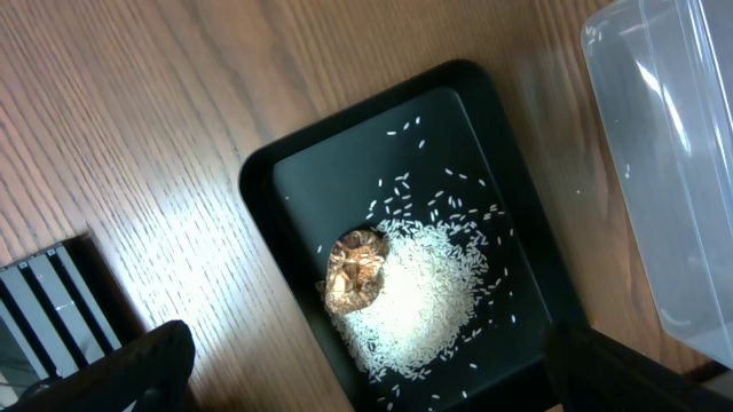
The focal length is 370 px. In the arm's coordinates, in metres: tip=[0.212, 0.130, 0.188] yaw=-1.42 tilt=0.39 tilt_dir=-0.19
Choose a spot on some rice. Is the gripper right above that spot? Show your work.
Rice: pixel (430, 286)
Where the gripper would land: (332, 227)
Offset right in the picture ≈ 0.079 m
Offset up in the picture ≈ -0.049 m
Picture right, in the arm's axes = (cos(yaw), sin(yaw)) = (cos(-1.42), sin(-1.42)) = (0.150, -0.989)
Picture up, in the arm's axes = (-sin(yaw), cos(yaw)) = (0.989, 0.150)
Move = offset right × picture right + offset up × picture up = 0.079 × (0.150, -0.989) + (-0.049) × (0.989, 0.150) = (-0.037, -0.085) m
Target = tip + move = (0.212, 0.130) + (-0.037, -0.085) = (0.175, 0.045) m
Distance to move = √((-0.037)² + (-0.085)²) = 0.093 m
Lined up (within 0.02 m)? 0.093 ≥ 0.02, so no
